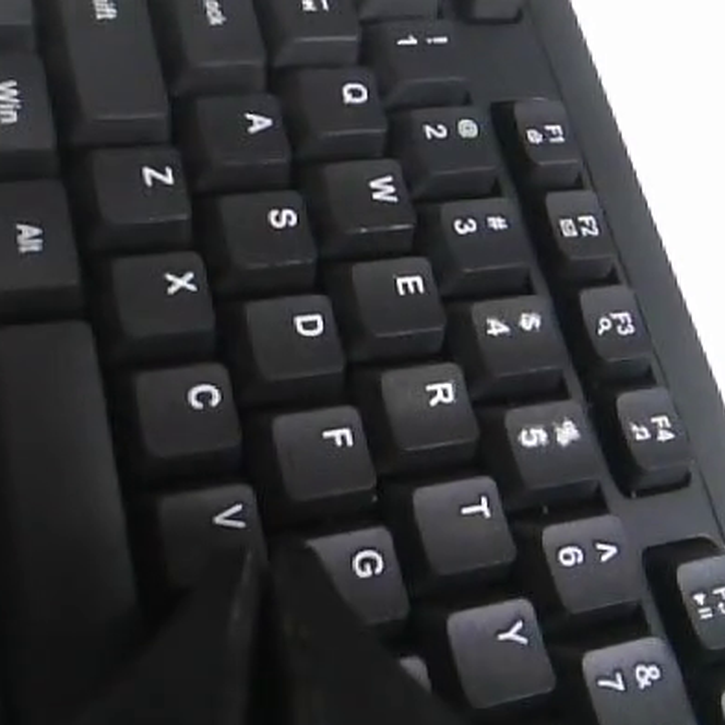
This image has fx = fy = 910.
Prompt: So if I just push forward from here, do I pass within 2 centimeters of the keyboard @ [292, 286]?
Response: No

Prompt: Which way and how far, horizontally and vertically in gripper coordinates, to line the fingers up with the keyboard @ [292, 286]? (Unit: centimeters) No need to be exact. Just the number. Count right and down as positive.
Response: 1, -4

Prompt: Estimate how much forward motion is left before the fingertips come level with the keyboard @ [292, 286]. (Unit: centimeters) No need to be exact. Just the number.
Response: 4

